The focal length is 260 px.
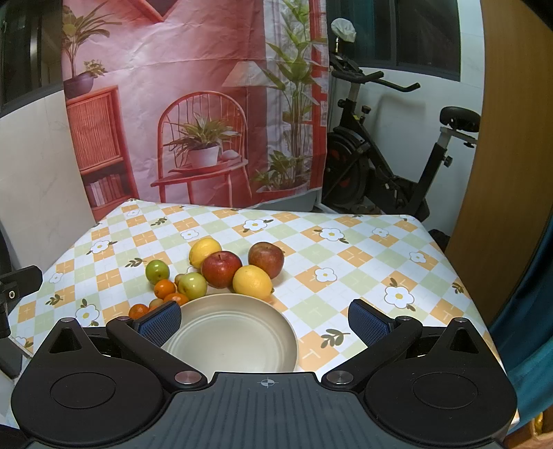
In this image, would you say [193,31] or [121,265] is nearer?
[121,265]

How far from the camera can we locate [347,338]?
338mm

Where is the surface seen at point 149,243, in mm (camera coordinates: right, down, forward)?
(-265, 4, 555)

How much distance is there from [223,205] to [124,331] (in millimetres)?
1167

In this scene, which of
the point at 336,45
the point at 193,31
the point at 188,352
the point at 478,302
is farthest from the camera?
the point at 336,45

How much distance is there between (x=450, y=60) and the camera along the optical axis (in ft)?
2.808

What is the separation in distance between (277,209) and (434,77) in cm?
118.7

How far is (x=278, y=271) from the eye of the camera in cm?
42.8

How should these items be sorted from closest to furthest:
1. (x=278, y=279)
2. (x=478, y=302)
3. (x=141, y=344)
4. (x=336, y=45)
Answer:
(x=141, y=344)
(x=278, y=279)
(x=478, y=302)
(x=336, y=45)

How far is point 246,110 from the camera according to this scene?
103.7 centimetres

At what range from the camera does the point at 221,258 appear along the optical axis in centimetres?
41.6

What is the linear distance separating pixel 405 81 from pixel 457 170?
0.581m

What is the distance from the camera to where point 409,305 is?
14.80 inches

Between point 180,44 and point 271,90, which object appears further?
point 271,90

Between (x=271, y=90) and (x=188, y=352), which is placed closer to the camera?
(x=188, y=352)

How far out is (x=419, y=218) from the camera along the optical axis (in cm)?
113.6

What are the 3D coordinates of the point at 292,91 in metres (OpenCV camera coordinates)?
(0.134, -0.732, 1.100)

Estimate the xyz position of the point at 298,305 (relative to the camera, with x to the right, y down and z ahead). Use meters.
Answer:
(0.052, 0.100, 0.397)

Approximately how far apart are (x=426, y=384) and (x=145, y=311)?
1.262ft

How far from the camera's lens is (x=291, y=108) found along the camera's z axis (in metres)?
1.147

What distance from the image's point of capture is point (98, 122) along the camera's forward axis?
2.374ft

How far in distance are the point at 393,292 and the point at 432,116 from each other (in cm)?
120.8

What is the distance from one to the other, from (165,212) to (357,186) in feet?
3.609
